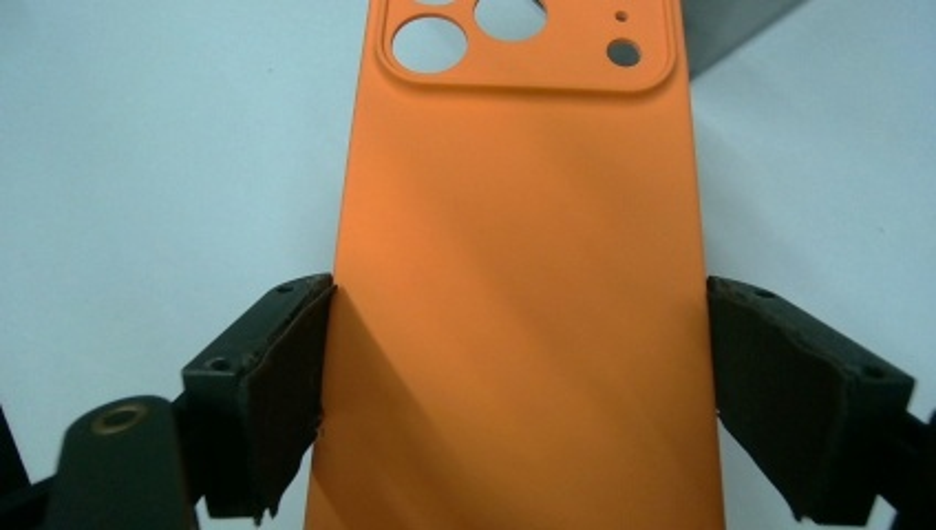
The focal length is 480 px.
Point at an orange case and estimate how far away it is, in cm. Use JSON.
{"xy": [517, 400], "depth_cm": 7.8}
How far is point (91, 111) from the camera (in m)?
0.189
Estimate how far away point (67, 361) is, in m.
0.154
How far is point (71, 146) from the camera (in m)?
0.183
